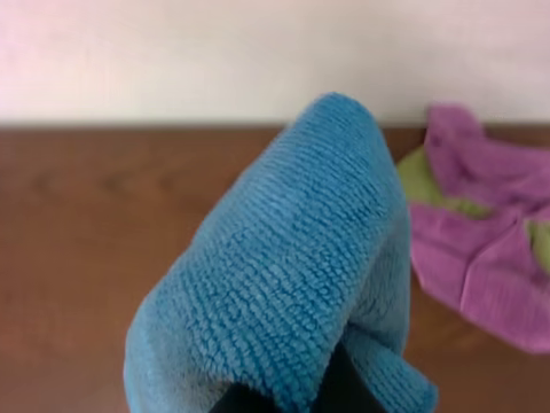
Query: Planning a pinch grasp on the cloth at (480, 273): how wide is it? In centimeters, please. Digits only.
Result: 12.6
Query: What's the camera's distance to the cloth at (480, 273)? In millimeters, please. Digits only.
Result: 488
